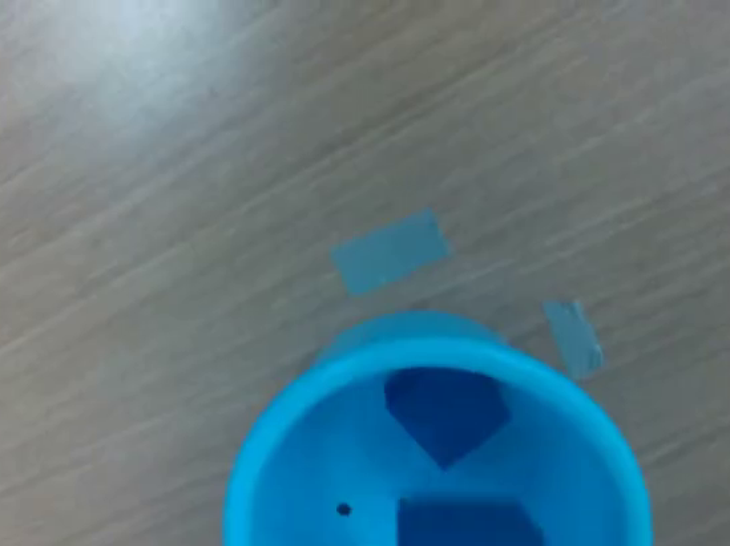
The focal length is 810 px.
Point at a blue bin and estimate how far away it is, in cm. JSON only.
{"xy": [326, 468], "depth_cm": 26.2}
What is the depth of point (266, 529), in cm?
21.1
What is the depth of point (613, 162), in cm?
24.2
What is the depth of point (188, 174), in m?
0.253
